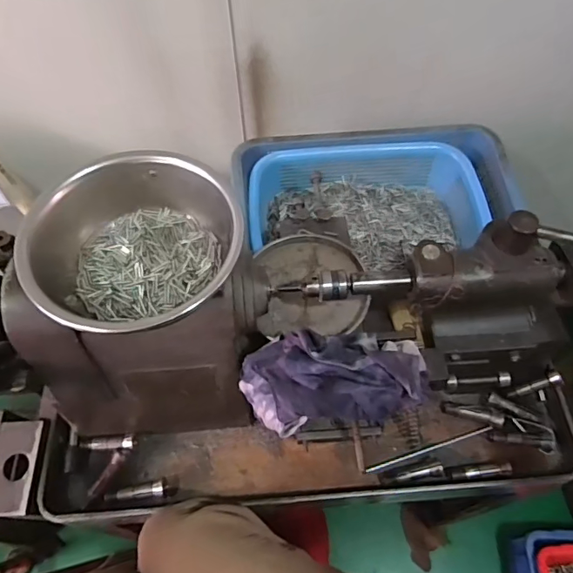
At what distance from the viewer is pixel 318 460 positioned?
0.641 m

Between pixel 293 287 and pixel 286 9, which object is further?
pixel 286 9

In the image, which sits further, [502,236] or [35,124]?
[35,124]

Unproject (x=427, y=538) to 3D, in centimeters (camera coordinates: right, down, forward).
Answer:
(34.0, 60.9, 115.3)

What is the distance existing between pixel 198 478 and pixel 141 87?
2.064 feet

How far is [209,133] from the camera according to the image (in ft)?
2.987

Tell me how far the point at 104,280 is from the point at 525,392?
0.561 m

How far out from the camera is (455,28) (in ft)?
2.349

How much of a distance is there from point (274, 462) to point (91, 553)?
84.0cm

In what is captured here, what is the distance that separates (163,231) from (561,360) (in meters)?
1.120

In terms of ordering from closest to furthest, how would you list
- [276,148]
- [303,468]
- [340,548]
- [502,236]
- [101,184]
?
[101,184]
[502,236]
[303,468]
[276,148]
[340,548]

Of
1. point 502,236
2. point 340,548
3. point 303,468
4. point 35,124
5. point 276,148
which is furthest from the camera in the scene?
point 340,548

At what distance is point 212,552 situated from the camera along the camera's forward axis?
460 mm

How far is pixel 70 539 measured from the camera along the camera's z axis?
1.199 meters

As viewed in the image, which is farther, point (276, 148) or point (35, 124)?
point (35, 124)

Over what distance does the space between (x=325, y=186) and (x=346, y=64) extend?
189 mm

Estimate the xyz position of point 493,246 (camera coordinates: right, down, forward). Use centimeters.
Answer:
(21.7, -4.1, 50.3)

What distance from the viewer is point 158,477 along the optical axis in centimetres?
63.6

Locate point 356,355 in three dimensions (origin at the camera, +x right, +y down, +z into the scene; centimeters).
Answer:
(6.7, 6.6, 45.7)

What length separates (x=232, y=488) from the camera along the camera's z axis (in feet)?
2.058

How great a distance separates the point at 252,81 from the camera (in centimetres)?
80.1

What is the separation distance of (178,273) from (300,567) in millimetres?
308

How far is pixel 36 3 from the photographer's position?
2.355 ft
